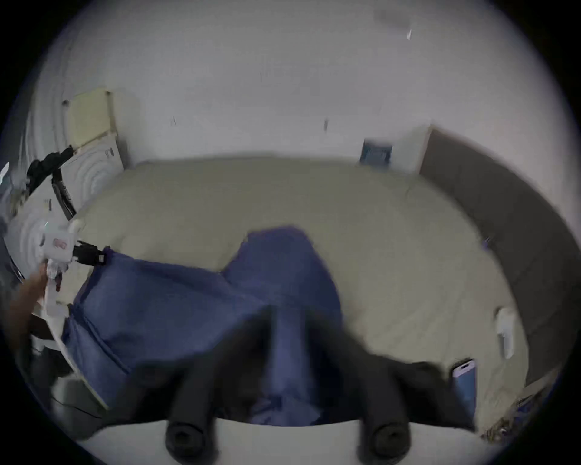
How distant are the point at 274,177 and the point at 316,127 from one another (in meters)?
0.454

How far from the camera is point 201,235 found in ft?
1.239

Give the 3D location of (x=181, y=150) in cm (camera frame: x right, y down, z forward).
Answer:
(-75.3, -56.7, 94.6)

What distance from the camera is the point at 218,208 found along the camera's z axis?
1.510 ft

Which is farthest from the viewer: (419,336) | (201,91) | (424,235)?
(201,91)

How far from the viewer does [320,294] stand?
0.851 feet

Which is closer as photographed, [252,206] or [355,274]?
[355,274]

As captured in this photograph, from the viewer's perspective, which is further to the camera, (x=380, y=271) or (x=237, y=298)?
(x=380, y=271)

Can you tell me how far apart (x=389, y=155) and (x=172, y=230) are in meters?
1.090

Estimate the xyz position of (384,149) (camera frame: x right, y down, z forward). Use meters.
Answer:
(0.538, -0.478, 0.819)

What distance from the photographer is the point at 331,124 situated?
0.790 metres

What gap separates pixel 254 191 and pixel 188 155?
2.718 ft

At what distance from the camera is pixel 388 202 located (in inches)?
19.41

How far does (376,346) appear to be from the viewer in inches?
8.09

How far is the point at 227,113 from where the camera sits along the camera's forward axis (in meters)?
0.788

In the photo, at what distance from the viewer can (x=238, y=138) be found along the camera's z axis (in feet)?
2.908

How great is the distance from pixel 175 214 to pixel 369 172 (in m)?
0.772

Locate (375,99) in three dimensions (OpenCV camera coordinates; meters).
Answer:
(0.448, -0.699, 0.650)

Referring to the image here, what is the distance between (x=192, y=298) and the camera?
23.7 centimetres

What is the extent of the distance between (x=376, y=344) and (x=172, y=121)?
1422mm

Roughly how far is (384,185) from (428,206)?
0.627 ft

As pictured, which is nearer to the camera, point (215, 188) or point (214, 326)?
point (214, 326)

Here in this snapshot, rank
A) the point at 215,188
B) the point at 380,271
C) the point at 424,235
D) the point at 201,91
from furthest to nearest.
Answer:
the point at 201,91, the point at 215,188, the point at 424,235, the point at 380,271
